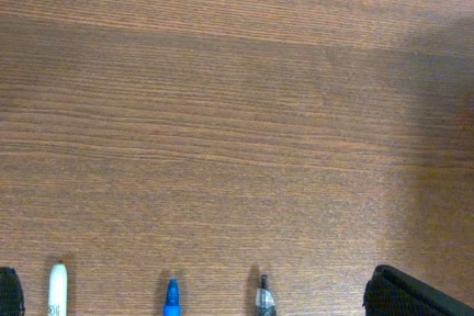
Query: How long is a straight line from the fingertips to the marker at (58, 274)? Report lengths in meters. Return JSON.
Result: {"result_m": 0.169}
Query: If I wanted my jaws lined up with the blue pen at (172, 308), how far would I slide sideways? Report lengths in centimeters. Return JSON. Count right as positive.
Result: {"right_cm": -1.7}
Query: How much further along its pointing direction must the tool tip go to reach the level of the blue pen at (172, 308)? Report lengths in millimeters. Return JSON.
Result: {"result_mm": 94}
